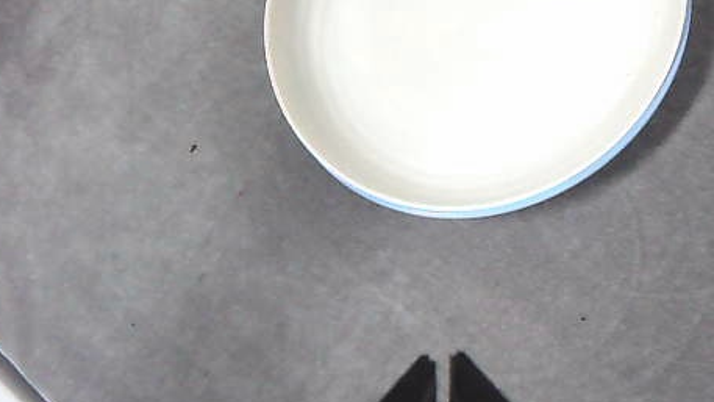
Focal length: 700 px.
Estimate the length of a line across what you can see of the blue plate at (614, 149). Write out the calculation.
True size ≈ 20.7 cm
Opposite edges: (263, 27), (688, 27)
Size in the image = 688 - 263 = 425 px
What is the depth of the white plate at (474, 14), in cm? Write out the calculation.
True size ≈ 20.7 cm
Opposite edges: (264, 27), (688, 27)
Size in the image = 688 - 264 = 424 px
Distance = focal length × true size / size in the image = 700 × 20.7 / 424 = 34.2 cm
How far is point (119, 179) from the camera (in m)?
0.403
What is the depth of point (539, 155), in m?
0.324
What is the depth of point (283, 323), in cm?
35.0
